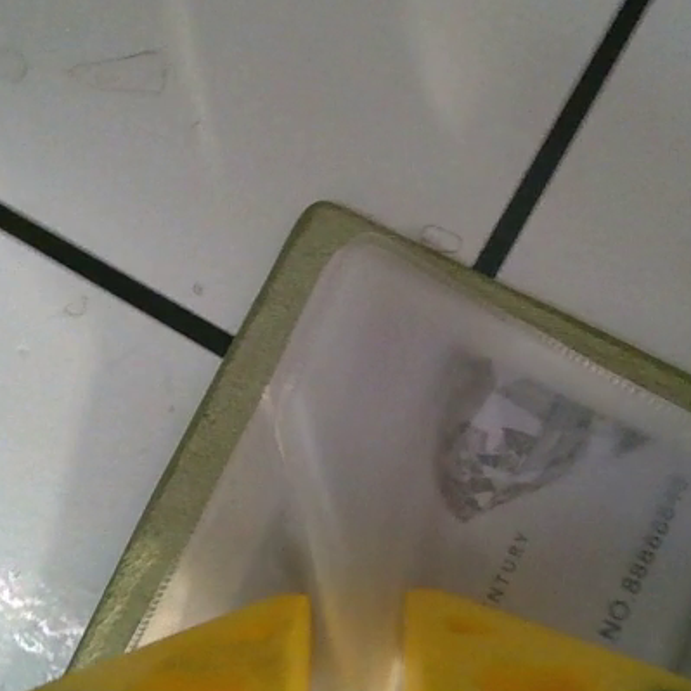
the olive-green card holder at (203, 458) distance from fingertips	1.3 in
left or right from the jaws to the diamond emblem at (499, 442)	right
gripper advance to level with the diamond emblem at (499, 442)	0.5 in
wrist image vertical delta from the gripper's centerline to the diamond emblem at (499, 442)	0.9 in up
